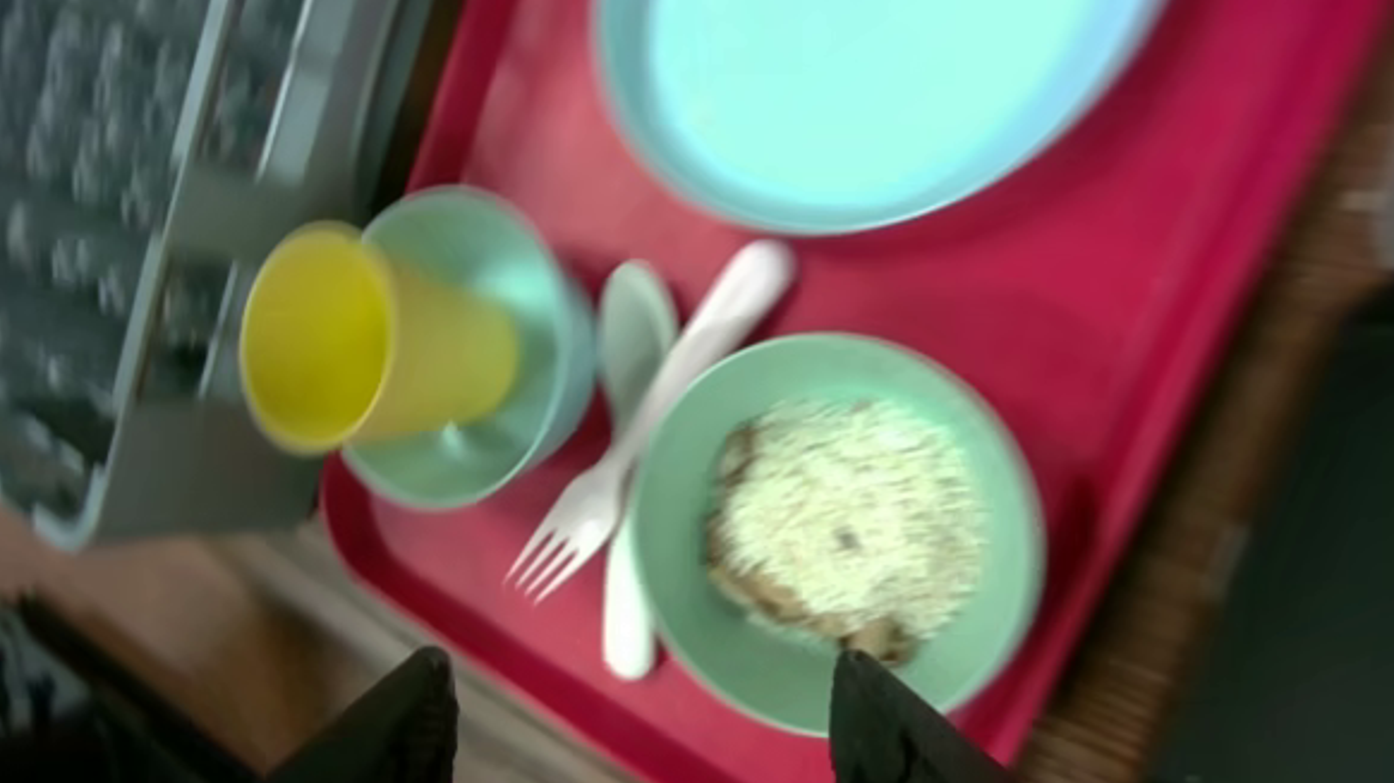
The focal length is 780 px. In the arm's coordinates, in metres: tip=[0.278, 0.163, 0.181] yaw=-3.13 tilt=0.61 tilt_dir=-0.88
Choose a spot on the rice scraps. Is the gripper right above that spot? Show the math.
Rice scraps: pixel (856, 523)
Spot straight below the gripper: (857, 524)
Error right in the picture ≈ -0.001 m
Error up in the picture ≈ 0.001 m
Picture right, in the arm's axes = (cos(yaw), sin(yaw)) = (cos(-3.13), sin(-3.13)) = (-1.000, -0.012)
Picture up, in the arm's axes = (-sin(yaw), cos(yaw)) = (0.012, -1.000)
Move = error right · picture right + error up · picture up = -0.001 · (-1.000, -0.012) + 0.001 · (0.012, -1.000) = (0.001, -0.001) m
Target = tip + move = (0.278, 0.163) + (0.001, -0.001) = (0.279, 0.162) m
Distance to move = √(0.001² + (-0.001)²) = 0.001 m
Lined up (within 0.02 m)? 0.001 < 0.02, so yes
